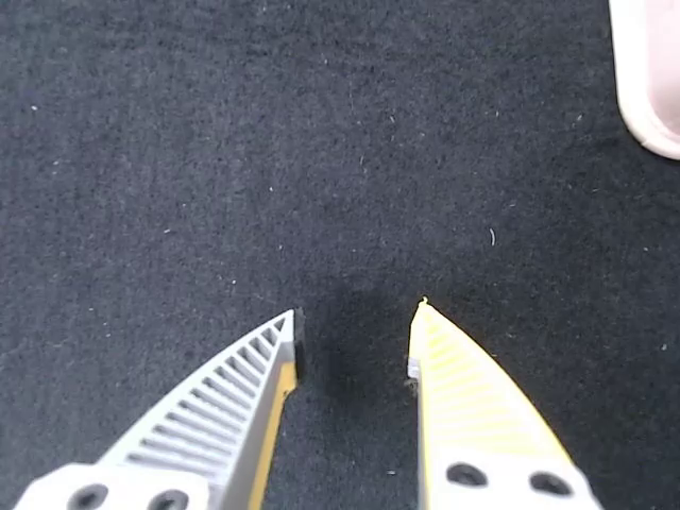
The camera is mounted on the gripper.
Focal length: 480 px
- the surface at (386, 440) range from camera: 5.6 inches
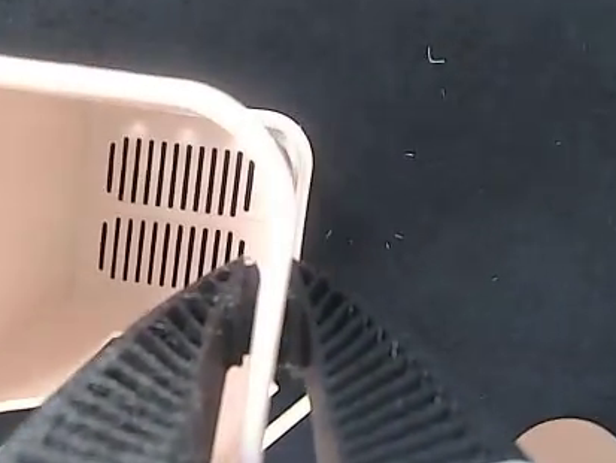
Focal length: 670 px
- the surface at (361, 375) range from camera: 4.1 inches
